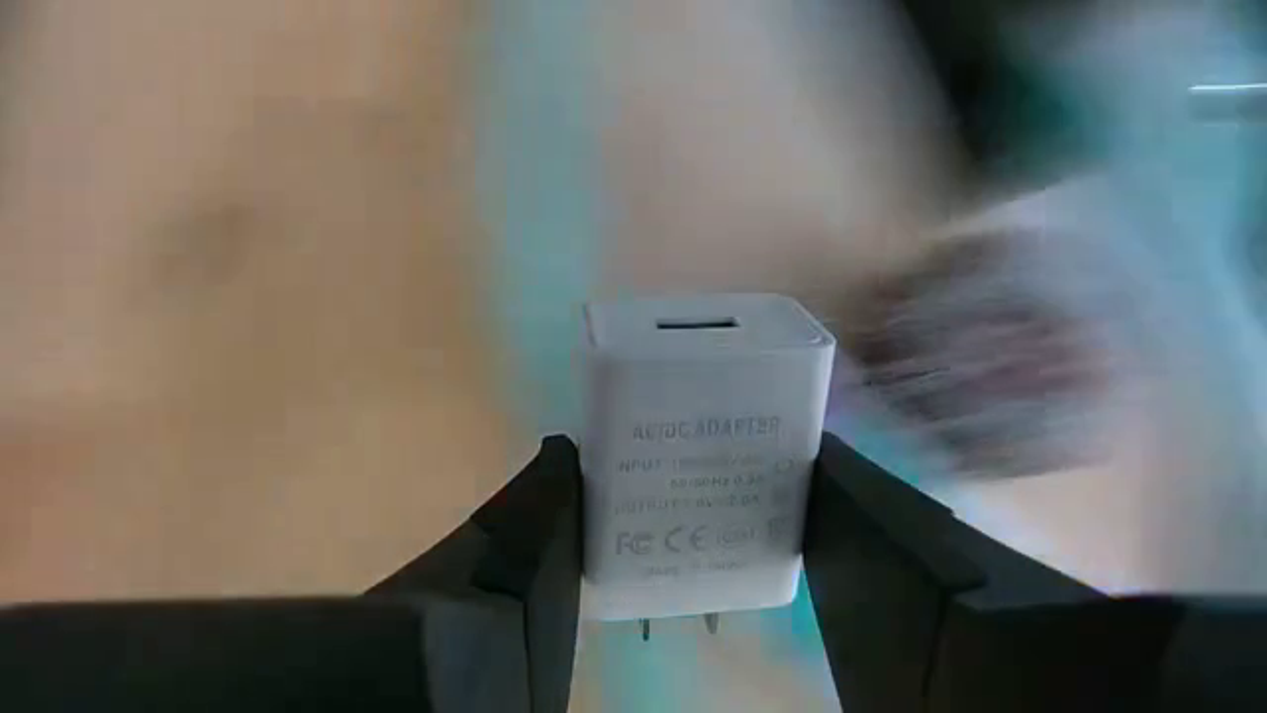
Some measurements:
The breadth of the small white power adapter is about 3cm.
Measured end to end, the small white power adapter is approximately 5cm.
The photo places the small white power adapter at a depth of 8cm.
